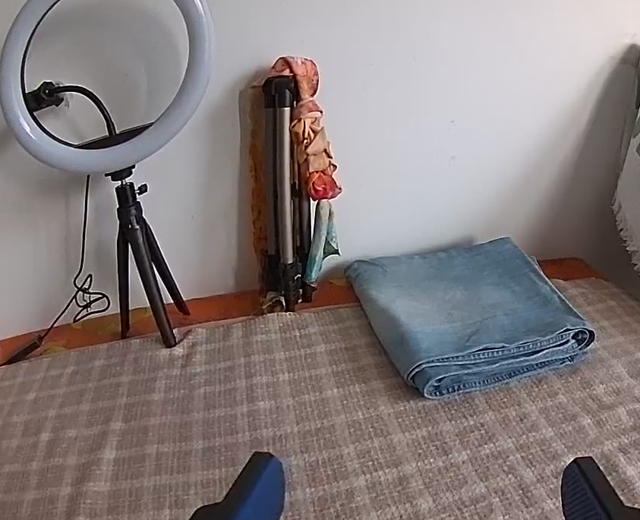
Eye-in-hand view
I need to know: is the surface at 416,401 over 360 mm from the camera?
Yes.
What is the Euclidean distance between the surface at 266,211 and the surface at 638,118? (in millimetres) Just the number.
586
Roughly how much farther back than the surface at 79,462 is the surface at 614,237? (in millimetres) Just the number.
380
